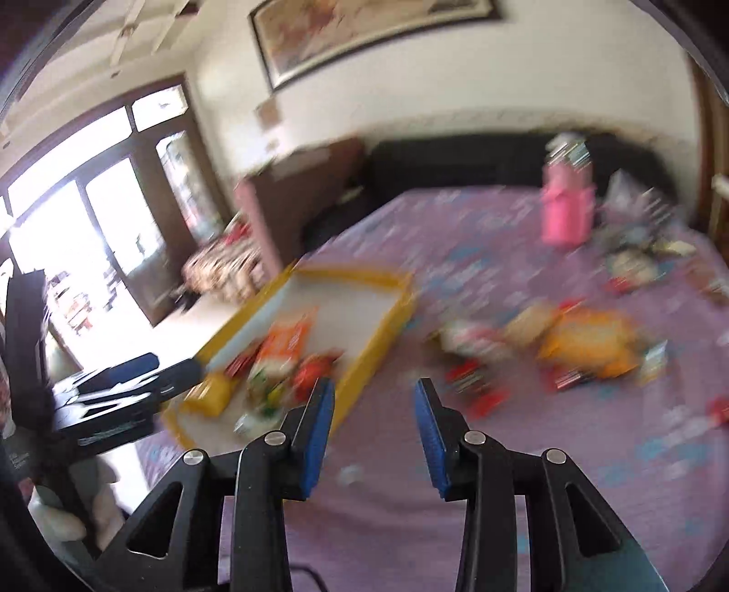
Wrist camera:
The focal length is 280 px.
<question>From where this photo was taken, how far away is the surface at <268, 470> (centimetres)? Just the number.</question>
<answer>6.1</answer>
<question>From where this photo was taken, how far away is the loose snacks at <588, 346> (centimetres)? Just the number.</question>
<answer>21.4</answer>
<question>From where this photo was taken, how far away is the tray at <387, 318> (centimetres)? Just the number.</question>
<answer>30.9</answer>
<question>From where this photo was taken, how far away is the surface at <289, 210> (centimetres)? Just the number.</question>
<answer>140.4</answer>
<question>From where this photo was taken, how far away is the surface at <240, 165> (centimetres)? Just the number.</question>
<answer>257.2</answer>
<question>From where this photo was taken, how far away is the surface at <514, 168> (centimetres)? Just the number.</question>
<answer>118.3</answer>
